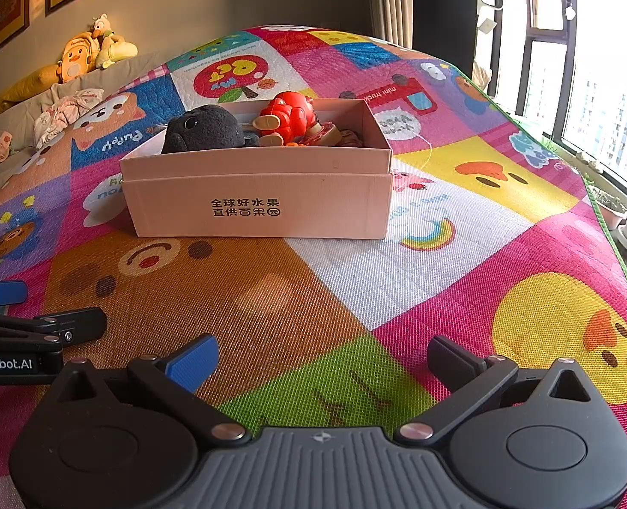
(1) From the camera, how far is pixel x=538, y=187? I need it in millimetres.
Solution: 345
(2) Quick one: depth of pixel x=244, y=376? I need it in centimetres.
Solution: 14.4
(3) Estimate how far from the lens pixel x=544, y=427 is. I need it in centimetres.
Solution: 4.6
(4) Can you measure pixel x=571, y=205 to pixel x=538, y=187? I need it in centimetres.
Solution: 5.4
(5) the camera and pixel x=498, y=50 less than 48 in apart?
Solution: Nope
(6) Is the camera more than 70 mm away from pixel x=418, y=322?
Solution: Yep
